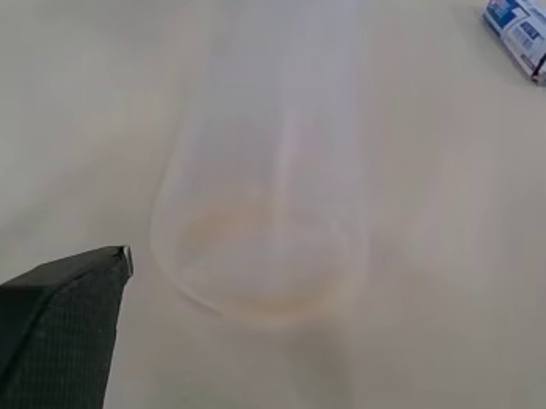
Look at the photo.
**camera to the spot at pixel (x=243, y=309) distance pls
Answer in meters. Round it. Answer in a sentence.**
It's 0.24 m away.

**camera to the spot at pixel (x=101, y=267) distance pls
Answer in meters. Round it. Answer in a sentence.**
It's 0.09 m away.

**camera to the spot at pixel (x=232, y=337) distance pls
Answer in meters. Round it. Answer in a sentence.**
It's 0.22 m away.

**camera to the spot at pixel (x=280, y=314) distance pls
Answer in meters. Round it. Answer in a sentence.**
It's 0.24 m away.

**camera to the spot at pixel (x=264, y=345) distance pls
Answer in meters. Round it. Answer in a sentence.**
It's 0.22 m away.

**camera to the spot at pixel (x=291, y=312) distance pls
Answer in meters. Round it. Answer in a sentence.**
It's 0.24 m away.

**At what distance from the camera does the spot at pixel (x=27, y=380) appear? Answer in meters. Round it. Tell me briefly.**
Looks like 0.07 m.

